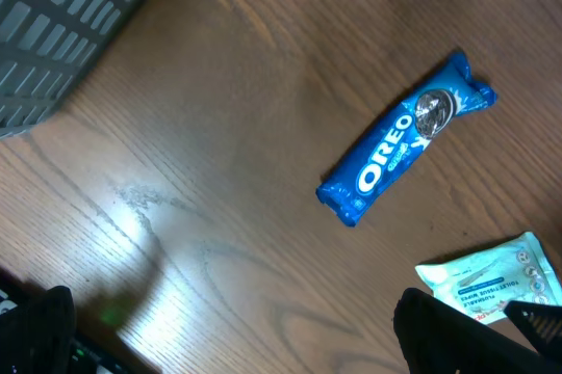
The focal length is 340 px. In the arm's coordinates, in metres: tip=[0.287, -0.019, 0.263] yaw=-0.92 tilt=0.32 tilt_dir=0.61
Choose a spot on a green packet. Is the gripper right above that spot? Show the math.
Green packet: pixel (504, 274)
Going straight down, the gripper lands at: (228, 184)
Gap right in the image: about 0.312 m
Gap up in the image: about -0.100 m
Image right, in the arm's axes = (cos(yaw), sin(yaw)) = (cos(-0.92), sin(-0.92)) = (0.606, -0.796)
Image up, in the arm's axes = (-sin(yaw), cos(yaw)) = (0.796, 0.606)
Move = gap right * image right + gap up * image up = 0.312 * (0.606, -0.796) + (-0.100) * (0.796, 0.606) = (0.109, -0.309) m
New position = tip + move = (0.287, -0.019) + (0.109, -0.309) = (0.396, -0.328) m
Length of the move = sqrt(0.109^2 + (-0.309)^2) = 0.328 m
Lined up (within 0.02 m)? 0.328 >= 0.02, so no
